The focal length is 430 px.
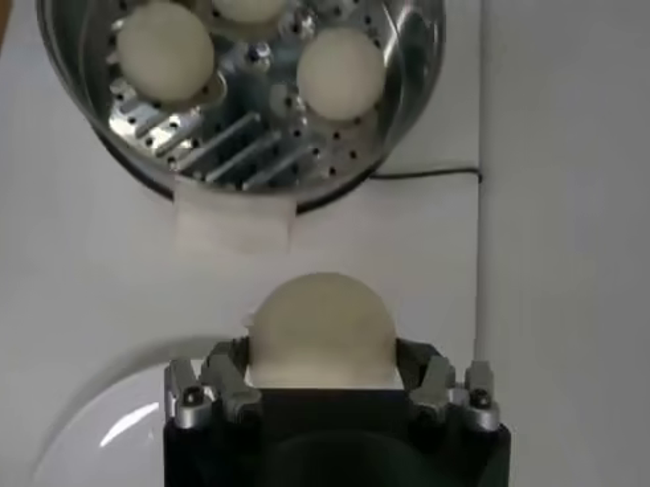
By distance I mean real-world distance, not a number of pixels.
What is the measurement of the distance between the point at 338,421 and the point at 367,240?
389 mm

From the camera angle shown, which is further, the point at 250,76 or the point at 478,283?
the point at 478,283

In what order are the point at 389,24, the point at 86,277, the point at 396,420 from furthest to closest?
the point at 86,277 > the point at 389,24 > the point at 396,420

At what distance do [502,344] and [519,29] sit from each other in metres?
0.386

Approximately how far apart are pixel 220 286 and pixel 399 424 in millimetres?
366

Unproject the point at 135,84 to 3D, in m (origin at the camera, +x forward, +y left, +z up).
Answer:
(0.340, 0.153, 0.129)

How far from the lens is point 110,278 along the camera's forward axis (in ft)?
1.518

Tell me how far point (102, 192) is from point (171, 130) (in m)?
0.177

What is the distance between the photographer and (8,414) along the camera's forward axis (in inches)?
16.46

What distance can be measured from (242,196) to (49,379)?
1.057 feet

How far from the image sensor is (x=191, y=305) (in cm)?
47.6

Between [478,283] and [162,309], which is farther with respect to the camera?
[478,283]

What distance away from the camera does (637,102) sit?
371mm

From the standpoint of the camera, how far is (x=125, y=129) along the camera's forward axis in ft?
1.141

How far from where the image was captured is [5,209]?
45.3 cm

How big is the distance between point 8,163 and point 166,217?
7.23 inches

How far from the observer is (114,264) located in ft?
1.529

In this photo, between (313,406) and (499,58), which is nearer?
(313,406)

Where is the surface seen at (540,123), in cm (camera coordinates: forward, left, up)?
(49.0, -23.7, 13.2)

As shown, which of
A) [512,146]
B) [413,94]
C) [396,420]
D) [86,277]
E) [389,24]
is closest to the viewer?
[396,420]

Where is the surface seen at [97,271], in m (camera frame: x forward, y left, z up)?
(0.461, 0.250, -0.031)

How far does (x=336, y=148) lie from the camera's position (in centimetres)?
38.2

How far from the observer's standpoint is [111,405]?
1.390 ft
